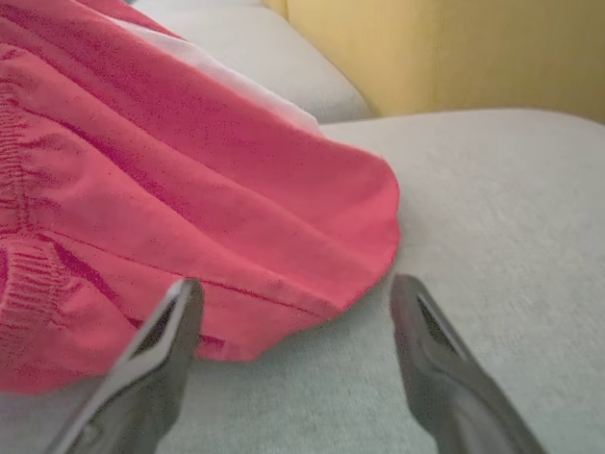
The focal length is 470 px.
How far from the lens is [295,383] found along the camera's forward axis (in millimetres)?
201

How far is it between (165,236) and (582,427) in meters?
0.178

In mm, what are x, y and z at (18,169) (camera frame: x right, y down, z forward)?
(-104, -21, 171)

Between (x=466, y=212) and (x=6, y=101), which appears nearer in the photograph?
(x=6, y=101)

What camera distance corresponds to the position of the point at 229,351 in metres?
0.191

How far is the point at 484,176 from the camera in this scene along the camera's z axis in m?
0.355

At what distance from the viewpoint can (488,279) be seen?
0.830ft

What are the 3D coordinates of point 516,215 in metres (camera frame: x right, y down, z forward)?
(0.136, -0.007, 0.305)

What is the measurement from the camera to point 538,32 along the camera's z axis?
24.04 inches

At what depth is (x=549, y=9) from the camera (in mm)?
598

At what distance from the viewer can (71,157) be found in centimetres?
17.6

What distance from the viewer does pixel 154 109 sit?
0.672 feet

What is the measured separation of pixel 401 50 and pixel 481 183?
1.288 feet

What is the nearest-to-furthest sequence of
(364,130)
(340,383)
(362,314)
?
(340,383) → (362,314) → (364,130)

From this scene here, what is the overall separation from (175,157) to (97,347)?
8.2 centimetres

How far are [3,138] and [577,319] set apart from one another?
0.850ft

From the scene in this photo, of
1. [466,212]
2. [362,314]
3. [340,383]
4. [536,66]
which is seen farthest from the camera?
[536,66]

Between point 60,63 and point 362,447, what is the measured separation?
0.190 m

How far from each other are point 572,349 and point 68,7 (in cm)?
25.4

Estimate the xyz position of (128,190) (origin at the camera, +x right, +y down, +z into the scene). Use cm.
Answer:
(-6.7, -1.4, 18.0)

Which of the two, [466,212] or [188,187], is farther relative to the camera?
[466,212]

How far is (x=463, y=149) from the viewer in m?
0.400

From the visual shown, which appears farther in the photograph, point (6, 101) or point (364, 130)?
point (364, 130)
